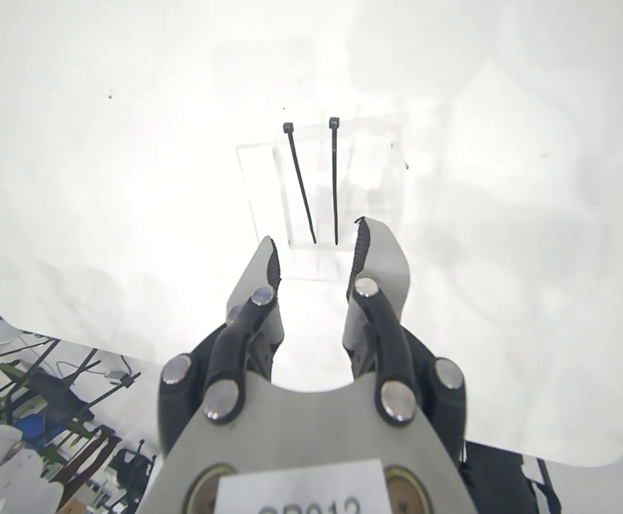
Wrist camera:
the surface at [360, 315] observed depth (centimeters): 8
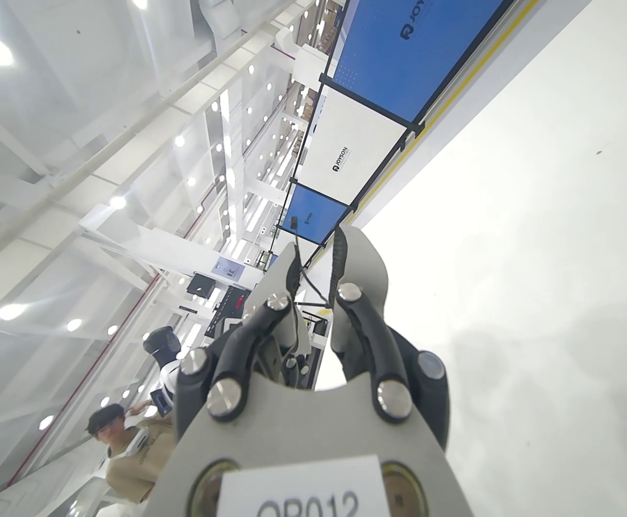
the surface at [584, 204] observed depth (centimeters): 18
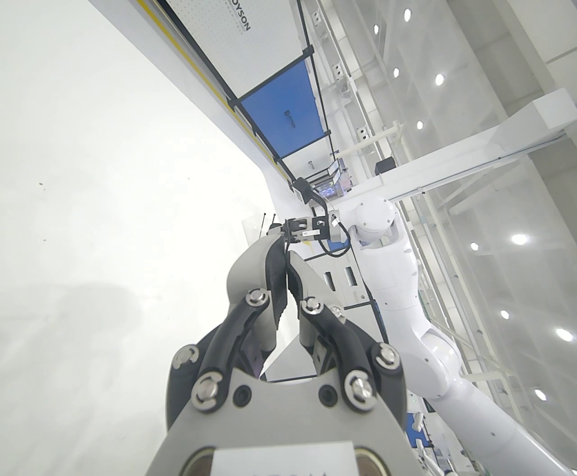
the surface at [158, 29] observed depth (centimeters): 139
